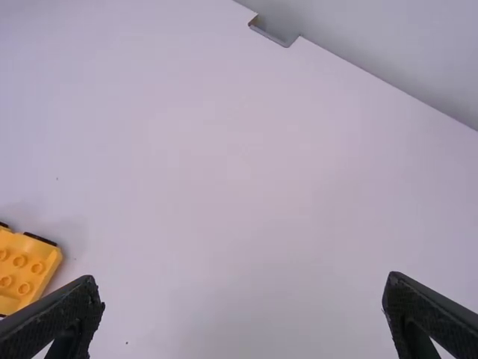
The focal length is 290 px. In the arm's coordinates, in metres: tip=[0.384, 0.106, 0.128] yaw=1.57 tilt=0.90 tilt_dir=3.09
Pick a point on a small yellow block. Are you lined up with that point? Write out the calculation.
Small yellow block: pixel (30, 259)
Spot straight below the gripper: (229, 310)
Gap right in the image ≈ -0.159 m
Gap up in the image ≈ 0.036 m
Image right, in the arm's axes = (cos(yaw), sin(yaw)) = (cos(1.57), sin(1.57)) = (0.001, 1.000)
Image up, in the arm's axes = (-sin(yaw), cos(yaw)) = (-1.000, 0.001)
Move = gap right · image right + gap up · image up = -0.159 · (0.001, 1.000) + 0.036 · (-1.000, 0.001) = (-0.036, -0.159) m
New position = tip + move = (0.384, 0.106) + (-0.036, -0.159) = (0.348, -0.053) m
Distance to move = √((-0.036)² + (-0.159)²) = 0.163 m
Lined up (within 0.02 m)? 0.163 ≥ 0.02, so no
